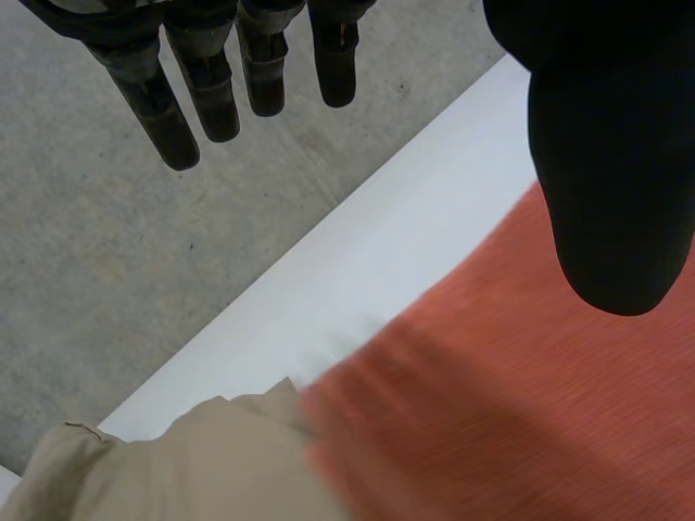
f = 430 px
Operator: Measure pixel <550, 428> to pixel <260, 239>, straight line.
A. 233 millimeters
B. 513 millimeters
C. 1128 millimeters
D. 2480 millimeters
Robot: B. 513 millimeters
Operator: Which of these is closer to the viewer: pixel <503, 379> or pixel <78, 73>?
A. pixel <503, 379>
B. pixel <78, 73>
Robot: A. pixel <503, 379>
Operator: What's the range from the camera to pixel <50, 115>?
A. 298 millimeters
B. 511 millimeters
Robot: B. 511 millimeters
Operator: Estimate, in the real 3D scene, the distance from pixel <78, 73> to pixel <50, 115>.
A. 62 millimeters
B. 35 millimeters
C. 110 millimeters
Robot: A. 62 millimeters
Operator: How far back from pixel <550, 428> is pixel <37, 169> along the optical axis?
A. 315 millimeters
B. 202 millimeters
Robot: A. 315 millimeters
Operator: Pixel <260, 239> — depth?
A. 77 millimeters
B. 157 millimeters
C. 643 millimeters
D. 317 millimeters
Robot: C. 643 millimeters
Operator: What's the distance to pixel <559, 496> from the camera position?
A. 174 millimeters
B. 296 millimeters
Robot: A. 174 millimeters
